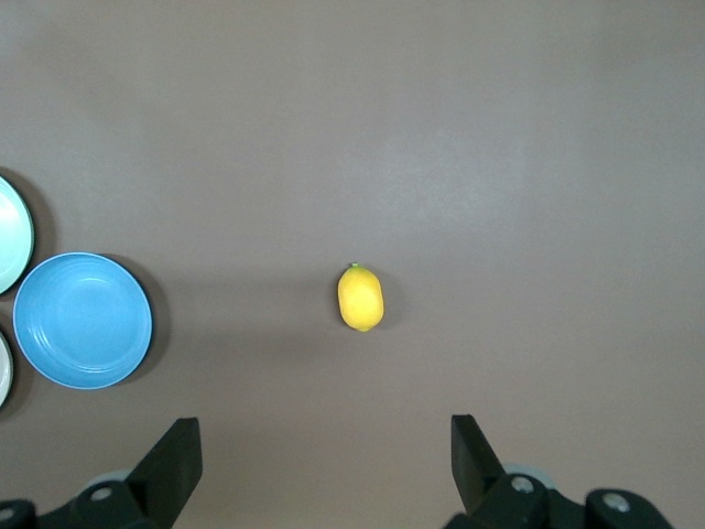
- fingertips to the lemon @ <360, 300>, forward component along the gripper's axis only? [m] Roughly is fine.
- 0.39 metres
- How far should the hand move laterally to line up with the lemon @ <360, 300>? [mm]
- right: 22 millimetres
